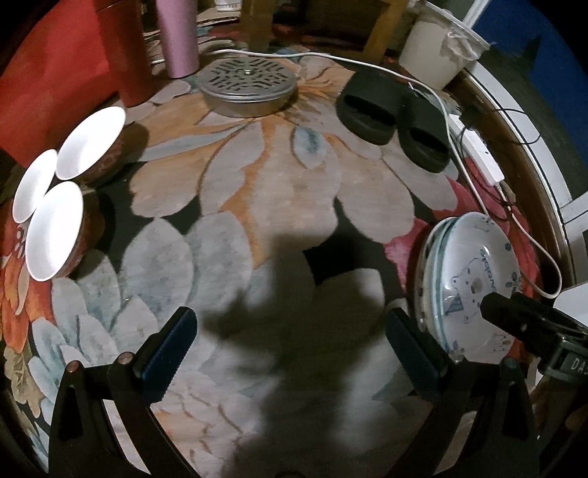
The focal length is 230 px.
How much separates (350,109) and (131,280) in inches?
13.90

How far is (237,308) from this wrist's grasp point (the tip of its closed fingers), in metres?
0.08

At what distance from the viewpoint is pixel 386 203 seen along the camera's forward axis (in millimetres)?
253

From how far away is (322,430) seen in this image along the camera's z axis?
16.2 cm

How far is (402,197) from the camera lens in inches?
10.33

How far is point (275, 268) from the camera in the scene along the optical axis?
0.21m

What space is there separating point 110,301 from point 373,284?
26.9 cm

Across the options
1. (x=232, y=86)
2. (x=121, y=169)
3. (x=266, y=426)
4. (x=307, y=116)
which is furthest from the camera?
(x=307, y=116)

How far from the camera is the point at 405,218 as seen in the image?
0.25 metres

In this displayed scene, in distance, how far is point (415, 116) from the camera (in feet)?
0.89

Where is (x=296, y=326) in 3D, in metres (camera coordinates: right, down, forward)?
(0.003, 0.072, 0.192)

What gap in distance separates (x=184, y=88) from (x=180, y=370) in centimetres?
38.5

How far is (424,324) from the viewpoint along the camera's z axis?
18.1cm

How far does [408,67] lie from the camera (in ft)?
1.40

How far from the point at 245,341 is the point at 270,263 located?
0.07 m

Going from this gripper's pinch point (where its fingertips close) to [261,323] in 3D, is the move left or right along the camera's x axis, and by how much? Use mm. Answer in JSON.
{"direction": "left", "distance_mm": 27}

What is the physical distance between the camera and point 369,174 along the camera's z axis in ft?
0.86

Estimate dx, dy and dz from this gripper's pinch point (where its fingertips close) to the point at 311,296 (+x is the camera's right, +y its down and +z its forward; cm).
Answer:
(1.7, 1.2, 7.3)

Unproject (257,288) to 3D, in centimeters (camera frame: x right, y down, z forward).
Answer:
(-3.2, 3.8, 19.7)

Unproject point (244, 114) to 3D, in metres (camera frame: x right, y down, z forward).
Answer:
(-0.063, -0.169, 0.254)

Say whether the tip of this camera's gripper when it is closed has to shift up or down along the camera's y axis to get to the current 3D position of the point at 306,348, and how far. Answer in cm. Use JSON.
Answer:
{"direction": "down", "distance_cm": 5.7}

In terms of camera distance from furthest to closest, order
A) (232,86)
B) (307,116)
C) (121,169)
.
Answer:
(307,116) → (232,86) → (121,169)

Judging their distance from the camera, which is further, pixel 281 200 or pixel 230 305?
pixel 281 200

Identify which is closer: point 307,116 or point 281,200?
point 281,200

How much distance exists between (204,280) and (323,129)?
238 mm

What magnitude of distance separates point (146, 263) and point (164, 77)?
0.35 metres

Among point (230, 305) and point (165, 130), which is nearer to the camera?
point (230, 305)
